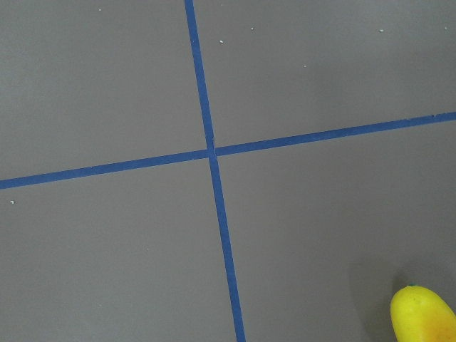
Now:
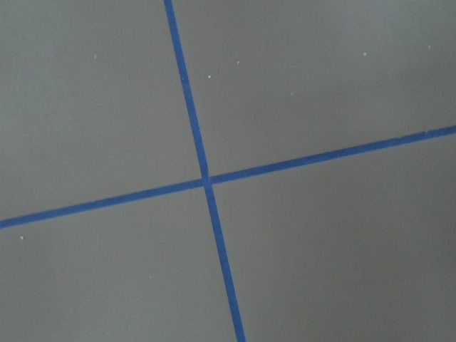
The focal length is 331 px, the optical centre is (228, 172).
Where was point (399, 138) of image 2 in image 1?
[409, 120]
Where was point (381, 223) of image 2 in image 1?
[384, 204]
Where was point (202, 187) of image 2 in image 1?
[207, 158]
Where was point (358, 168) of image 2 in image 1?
[366, 148]
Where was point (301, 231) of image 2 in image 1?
[304, 208]
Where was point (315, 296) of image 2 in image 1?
[314, 273]
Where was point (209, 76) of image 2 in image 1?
[221, 41]
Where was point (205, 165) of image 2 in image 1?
[211, 135]
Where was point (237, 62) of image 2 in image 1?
[250, 29]
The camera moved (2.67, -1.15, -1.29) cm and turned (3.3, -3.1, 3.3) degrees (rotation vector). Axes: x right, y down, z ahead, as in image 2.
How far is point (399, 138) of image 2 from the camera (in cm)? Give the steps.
Match in image 1: (409, 120)
Lens distortion: small
Without the rotation = (409, 120) rotated by (-3.3, 3.1, -3.3) degrees = (428, 127)
Shift in x = 428 - 399 = 29 px
Pixels from centre = 428 - 228 = 200 px
Depth = (focal length * move right - pixels from centre * move ahead) / shift = (331 * 2.67 - 200 * (-1.29)) / 29 = (883.77 - (-258)) / 29 = 1141.77 / 29 = 39.4 cm
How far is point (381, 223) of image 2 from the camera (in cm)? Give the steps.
Match in image 1: (384, 204)
Lens distortion: small
Without the rotation = (384, 204) rotated by (-3.3, 3.1, -3.3) degrees = (410, 215)
Shift in x = 410 - 381 = 29 px
Pixels from centre = 410 - 228 = 182 px
Depth = (focal length * move right - pixels from centre * move ahead) / shift = (331 * 2.67 - 182 * (-1.29)) / 29 = (883.77 - (-234.78)) / 29 = 1118.55 / 29 = 38.6 cm
